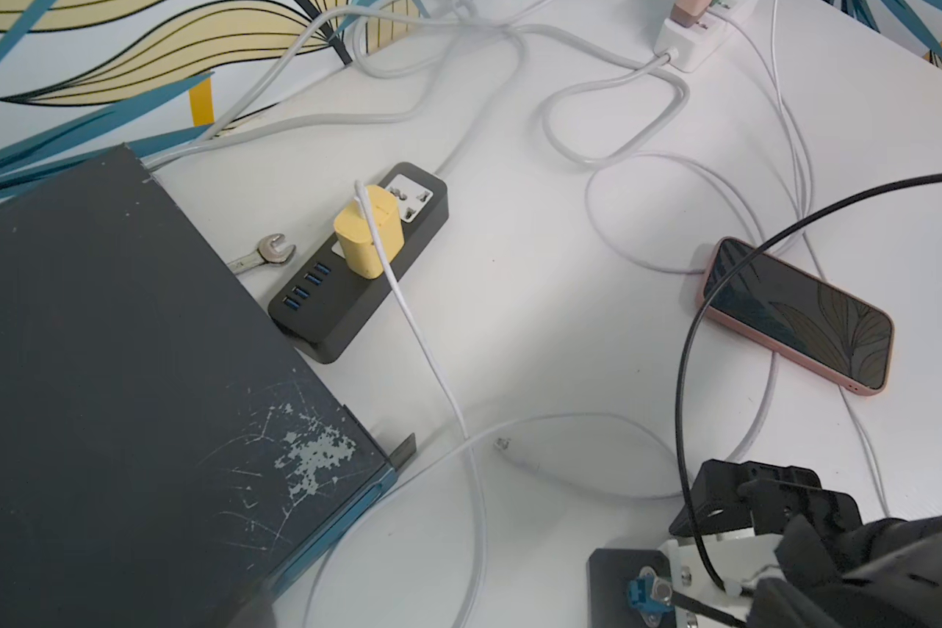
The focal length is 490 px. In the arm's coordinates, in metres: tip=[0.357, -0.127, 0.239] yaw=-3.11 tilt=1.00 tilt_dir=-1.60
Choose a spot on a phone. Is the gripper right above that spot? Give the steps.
Phone: at (812, 323)
Spot straight below the gripper: (473, 620)
Offset right in the picture ≈ 0.257 m
Offset up in the picture ≈ 0.190 m
Picture right, in the arm's axes = (cos(yaw), sin(yaw)) = (cos(-3.11), sin(-3.11)) = (-1.000, -0.032)
Picture up, in the arm's axes = (-sin(yaw), cos(yaw)) = (0.032, -1.000)
Move = offset right × picture right + offset up × picture up = 0.257 × (-1.000, -0.032) + 0.190 × (0.032, -1.000) = (-0.251, -0.198) m
Goal = tip + move = (0.357, -0.127) + (-0.251, -0.198) = (0.106, -0.325) m
Distance to move = √((-0.251)² + (-0.198)²) = 0.320 m
Lined up (within 0.02 m)? 0.320 ≥ 0.02, so no
